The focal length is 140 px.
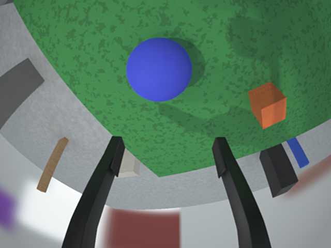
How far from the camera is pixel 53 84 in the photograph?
103.9 centimetres

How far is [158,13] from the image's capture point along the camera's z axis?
0.388ft

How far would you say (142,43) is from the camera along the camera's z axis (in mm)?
109

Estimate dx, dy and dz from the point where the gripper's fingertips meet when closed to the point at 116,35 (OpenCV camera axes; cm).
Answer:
(-6.1, -12.4, 0.0)

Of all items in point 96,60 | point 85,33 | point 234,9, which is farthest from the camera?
point 96,60

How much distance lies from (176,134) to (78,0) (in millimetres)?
260

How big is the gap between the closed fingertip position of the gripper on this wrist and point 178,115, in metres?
0.093

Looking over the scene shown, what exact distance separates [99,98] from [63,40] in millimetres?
107

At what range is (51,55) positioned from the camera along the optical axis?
141 mm

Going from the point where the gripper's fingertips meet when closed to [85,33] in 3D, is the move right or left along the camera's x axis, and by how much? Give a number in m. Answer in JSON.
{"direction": "left", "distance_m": 0.103}

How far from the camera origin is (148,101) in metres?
0.202

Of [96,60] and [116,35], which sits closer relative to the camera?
[116,35]

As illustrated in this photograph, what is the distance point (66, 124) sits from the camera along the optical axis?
1421mm

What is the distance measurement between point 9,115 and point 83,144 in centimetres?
114.5

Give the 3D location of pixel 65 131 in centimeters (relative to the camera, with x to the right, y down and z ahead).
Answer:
(-133.5, 10.7, 152.4)

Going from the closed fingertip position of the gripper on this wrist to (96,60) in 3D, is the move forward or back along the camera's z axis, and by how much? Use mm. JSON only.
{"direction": "forward", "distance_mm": 20}

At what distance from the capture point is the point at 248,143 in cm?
27.2

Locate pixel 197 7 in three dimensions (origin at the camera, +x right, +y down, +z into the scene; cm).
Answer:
(3.5, -12.7, 11.1)

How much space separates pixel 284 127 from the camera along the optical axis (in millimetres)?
234

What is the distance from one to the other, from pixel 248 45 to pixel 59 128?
201.9 centimetres

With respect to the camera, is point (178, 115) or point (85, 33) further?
point (178, 115)

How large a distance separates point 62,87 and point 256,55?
4.861 feet

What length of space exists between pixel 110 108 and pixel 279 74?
277 mm

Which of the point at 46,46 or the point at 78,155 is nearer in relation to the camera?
the point at 46,46

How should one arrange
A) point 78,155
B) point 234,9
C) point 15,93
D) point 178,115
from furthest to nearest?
point 78,155
point 15,93
point 178,115
point 234,9

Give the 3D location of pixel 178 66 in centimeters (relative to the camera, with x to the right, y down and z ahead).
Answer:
(1.0, -4.7, 10.7)

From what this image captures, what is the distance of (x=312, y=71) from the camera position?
0.136m
